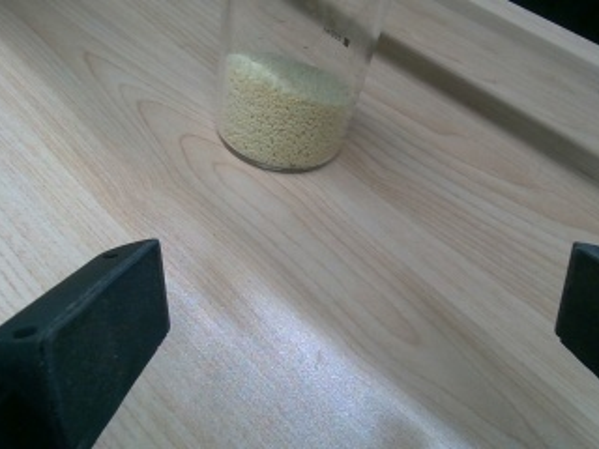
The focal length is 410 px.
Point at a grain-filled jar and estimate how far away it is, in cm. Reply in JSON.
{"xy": [296, 42], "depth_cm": 13.3}
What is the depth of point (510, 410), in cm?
12.3
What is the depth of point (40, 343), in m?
0.052
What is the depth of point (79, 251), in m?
0.124
